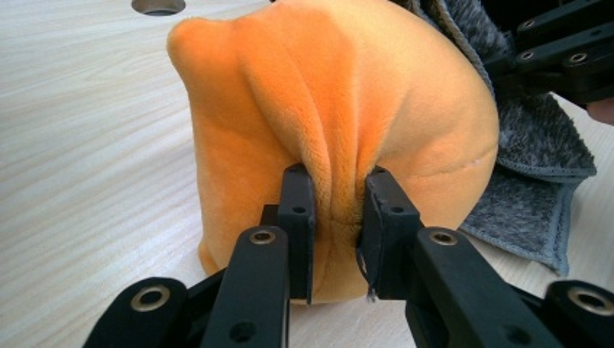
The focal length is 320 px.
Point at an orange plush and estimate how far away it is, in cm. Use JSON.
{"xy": [330, 86], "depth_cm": 9.4}
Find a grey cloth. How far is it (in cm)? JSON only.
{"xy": [519, 219], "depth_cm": 19.7}
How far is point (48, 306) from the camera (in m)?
0.136
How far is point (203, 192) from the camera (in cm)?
12.4
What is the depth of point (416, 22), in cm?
11.9
